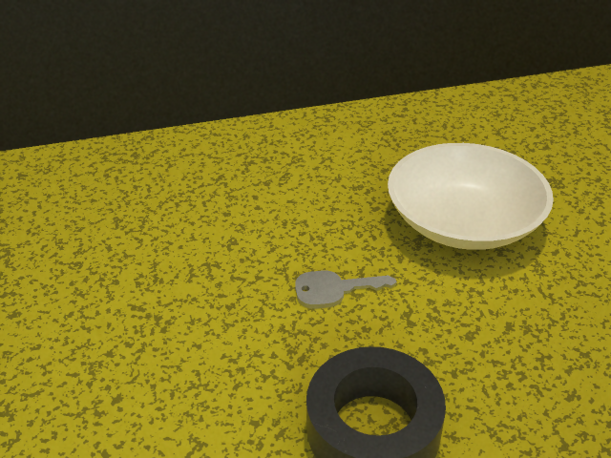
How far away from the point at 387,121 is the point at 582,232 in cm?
14.5

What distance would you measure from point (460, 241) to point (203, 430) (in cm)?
14.8

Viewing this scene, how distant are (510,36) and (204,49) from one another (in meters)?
0.20

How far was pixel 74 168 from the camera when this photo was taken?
1.435 ft

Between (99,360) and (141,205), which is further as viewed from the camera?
(141,205)

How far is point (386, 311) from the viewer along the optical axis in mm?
345

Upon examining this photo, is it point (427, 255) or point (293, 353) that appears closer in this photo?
point (293, 353)

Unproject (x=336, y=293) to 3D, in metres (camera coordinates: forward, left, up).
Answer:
(0.350, -0.015, -0.031)

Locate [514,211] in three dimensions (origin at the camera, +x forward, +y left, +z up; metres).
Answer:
(0.391, -0.111, 0.009)

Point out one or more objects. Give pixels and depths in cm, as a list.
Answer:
- bowl (470,195): 40.5 cm

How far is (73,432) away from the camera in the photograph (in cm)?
29.7

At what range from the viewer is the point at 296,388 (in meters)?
0.31

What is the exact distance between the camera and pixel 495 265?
1.206 feet

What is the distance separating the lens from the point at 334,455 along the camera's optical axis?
0.27m

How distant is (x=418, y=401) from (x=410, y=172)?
0.15m

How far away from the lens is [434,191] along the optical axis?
407 millimetres

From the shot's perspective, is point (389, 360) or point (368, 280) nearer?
point (389, 360)

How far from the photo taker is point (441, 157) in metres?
0.41
